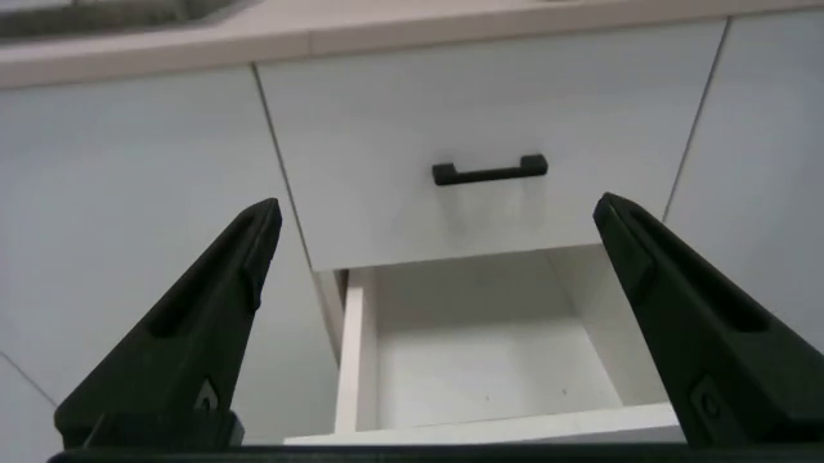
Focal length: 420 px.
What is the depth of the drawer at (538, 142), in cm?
36.9
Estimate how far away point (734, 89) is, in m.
0.355
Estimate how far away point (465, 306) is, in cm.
59.9
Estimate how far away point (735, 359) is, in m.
0.074
